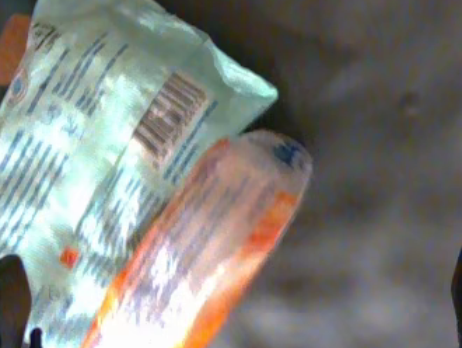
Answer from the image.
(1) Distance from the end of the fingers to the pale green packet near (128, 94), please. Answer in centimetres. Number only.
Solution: 6.4
